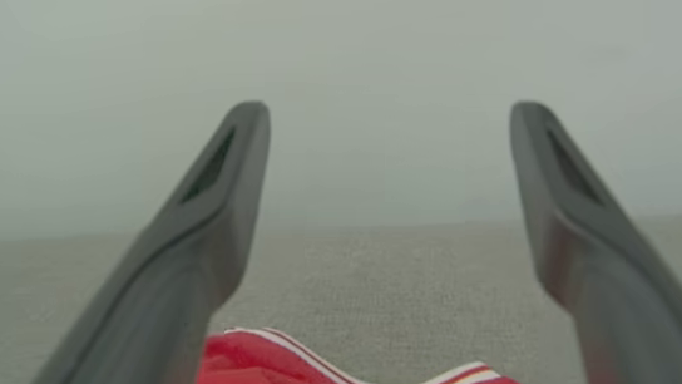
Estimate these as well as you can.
**Question:** Is point (395, 55) nearer the camera than point (92, 383), or is it the reverse?
**Answer:** point (92, 383)

**Question:** Is point (189, 197) nearer the camera than point (399, 300), or is it the reverse?
**Answer:** point (189, 197)

**Question:** Is point (272, 87) nearer the camera than point (573, 222), or is it the reverse?
**Answer:** point (573, 222)

**Question:** Could you estimate how far point (384, 259) is from the camera (cm)? Just the number.
**Answer:** 43.9

